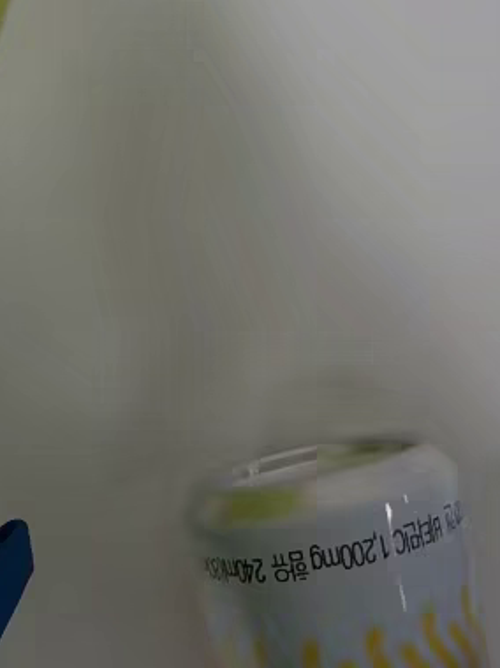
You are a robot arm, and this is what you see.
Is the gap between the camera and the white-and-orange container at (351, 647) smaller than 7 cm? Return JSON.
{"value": false}

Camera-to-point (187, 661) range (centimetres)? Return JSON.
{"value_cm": 15.8}

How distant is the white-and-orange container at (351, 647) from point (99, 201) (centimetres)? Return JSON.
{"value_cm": 11.2}

